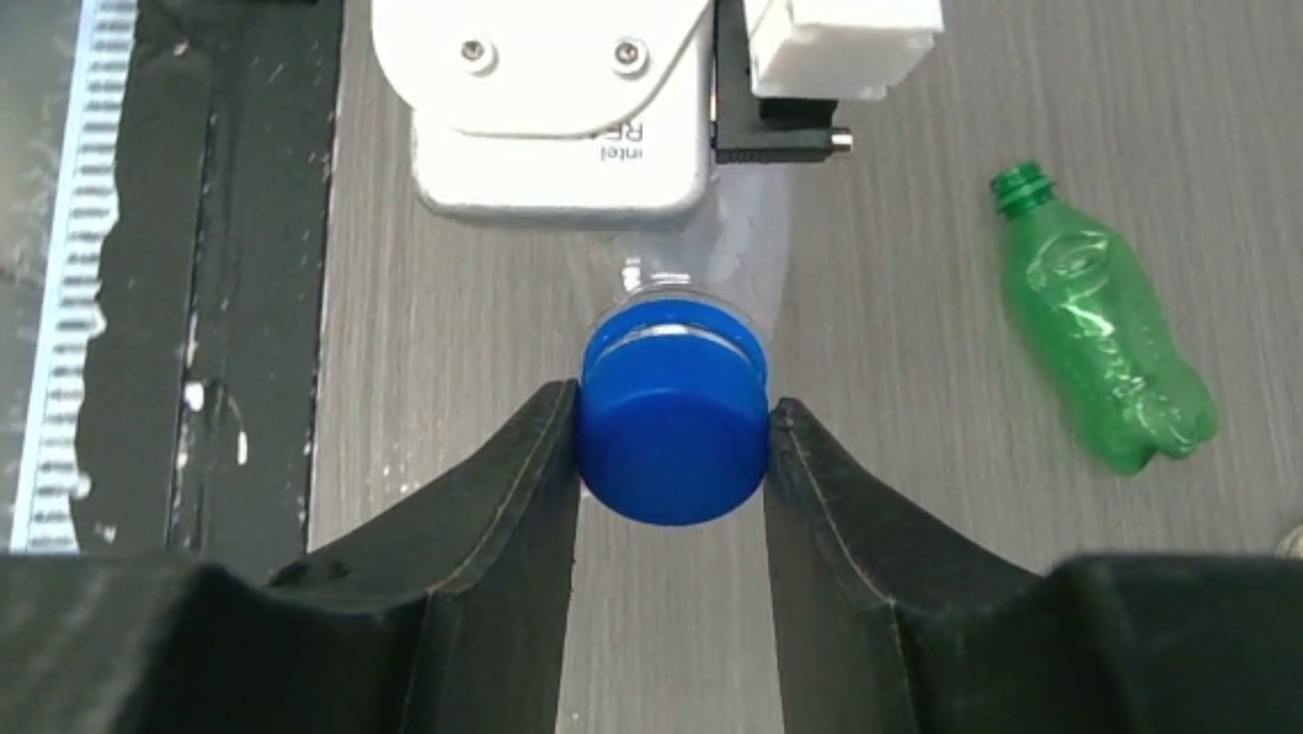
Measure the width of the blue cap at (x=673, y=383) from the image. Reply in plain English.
Close to 2.8 centimetres.

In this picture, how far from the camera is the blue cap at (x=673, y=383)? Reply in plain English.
13.0 centimetres.

